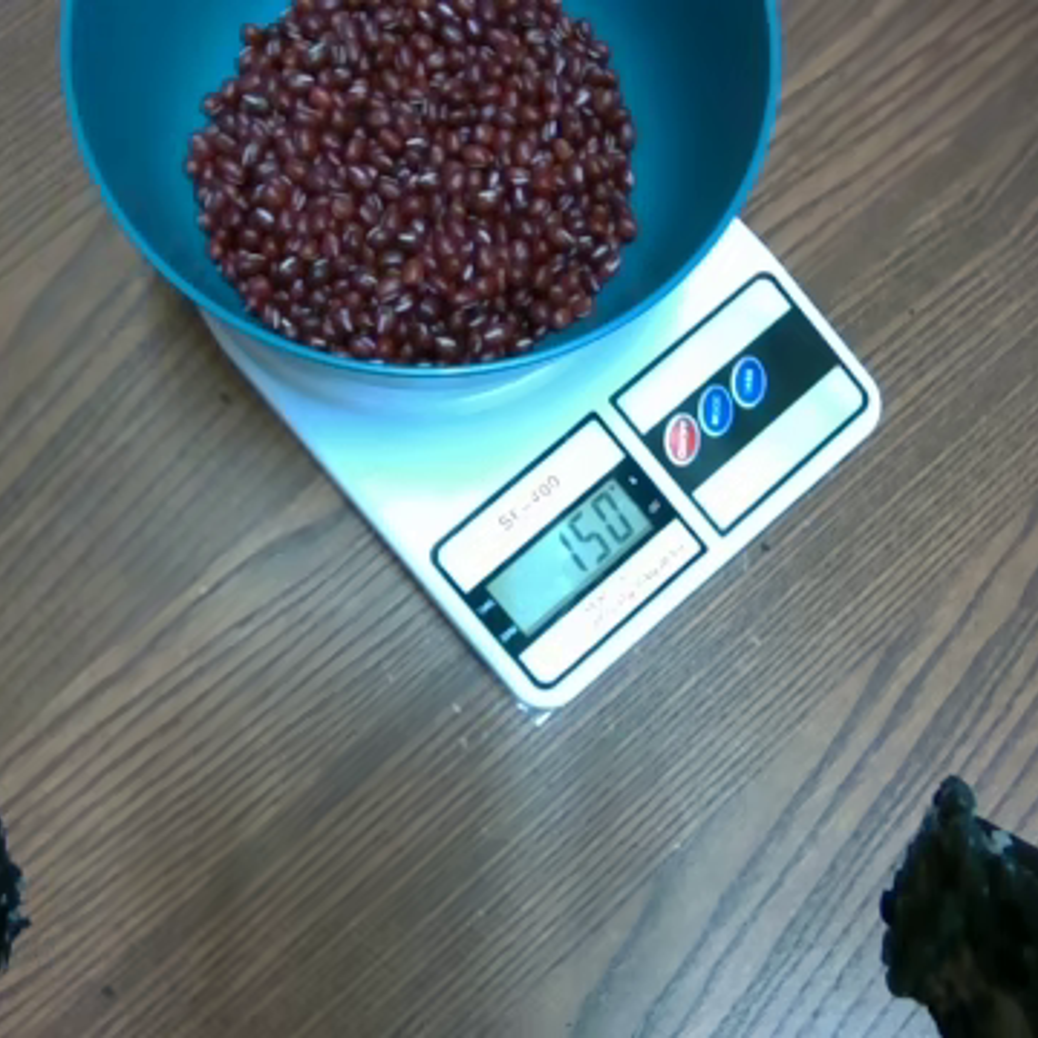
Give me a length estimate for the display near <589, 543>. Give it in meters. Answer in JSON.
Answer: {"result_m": 0.051}
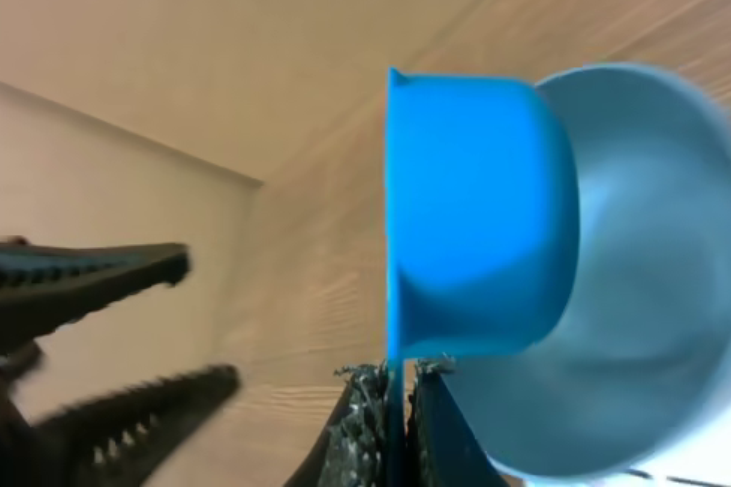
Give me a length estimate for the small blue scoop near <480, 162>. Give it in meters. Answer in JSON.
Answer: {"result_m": 0.059}
